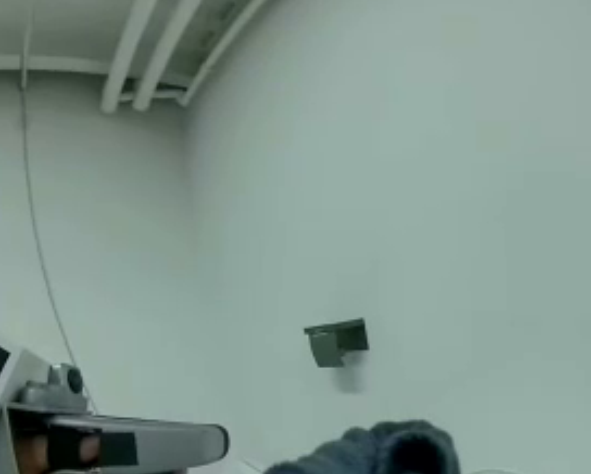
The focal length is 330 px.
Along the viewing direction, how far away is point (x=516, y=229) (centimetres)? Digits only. 63.0
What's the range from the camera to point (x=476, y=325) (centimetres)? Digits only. 66.9
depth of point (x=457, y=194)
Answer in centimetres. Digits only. 75.2
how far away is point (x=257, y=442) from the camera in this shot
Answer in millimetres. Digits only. 1436
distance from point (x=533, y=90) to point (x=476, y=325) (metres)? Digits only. 0.551
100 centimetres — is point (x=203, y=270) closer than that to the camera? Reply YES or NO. NO
